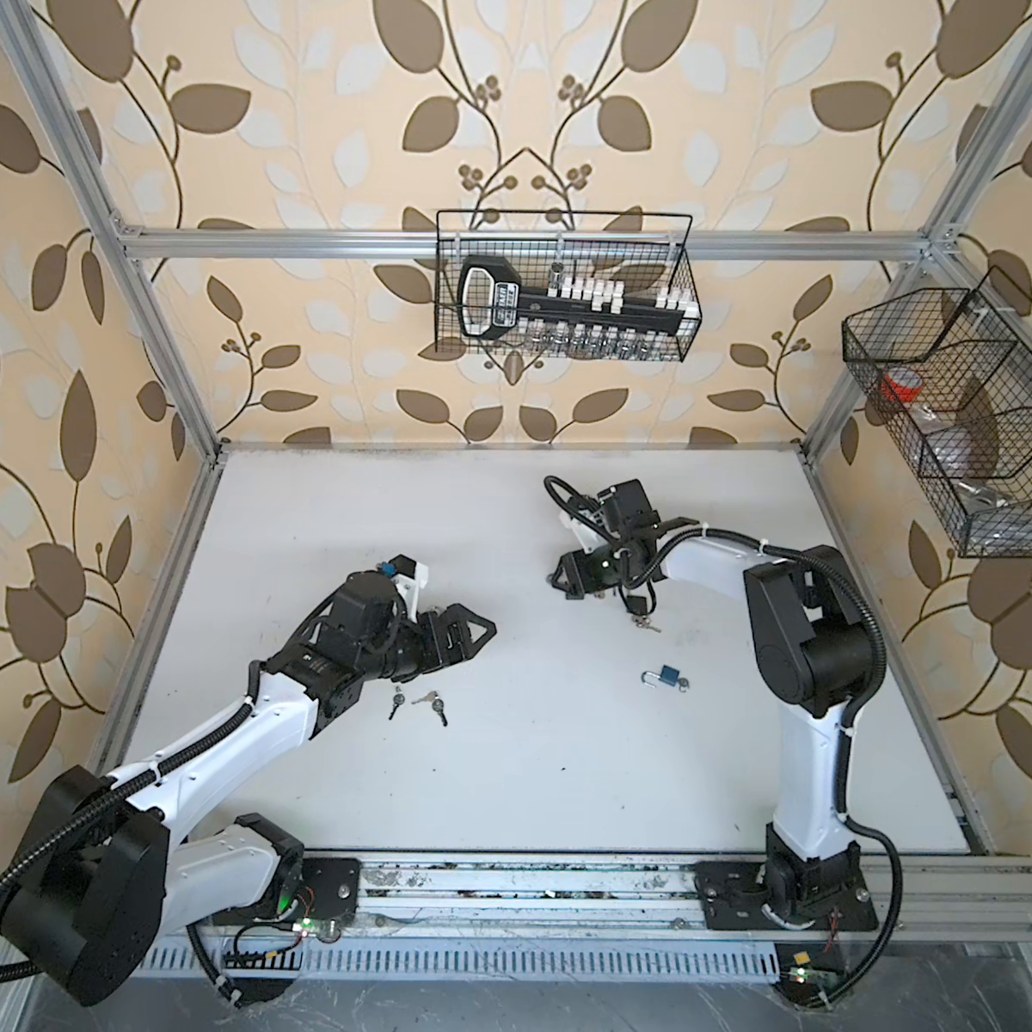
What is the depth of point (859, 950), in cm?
73.6
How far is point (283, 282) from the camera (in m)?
1.000
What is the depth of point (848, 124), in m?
0.830
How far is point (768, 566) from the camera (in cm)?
58.6
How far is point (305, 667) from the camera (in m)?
0.623
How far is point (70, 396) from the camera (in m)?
0.860
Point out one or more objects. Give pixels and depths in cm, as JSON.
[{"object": "back wire basket", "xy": [558, 285], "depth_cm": 83.5}, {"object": "aluminium base rail", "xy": [425, 915], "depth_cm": 74.3}, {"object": "blue padlock", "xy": [665, 677], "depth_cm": 92.7}, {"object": "red object in basket", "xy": [902, 383], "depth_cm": 89.8}, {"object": "side wire basket", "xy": [1022, 450], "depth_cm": 74.3}, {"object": "black tool set in basket", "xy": [493, 300], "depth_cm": 85.9}]
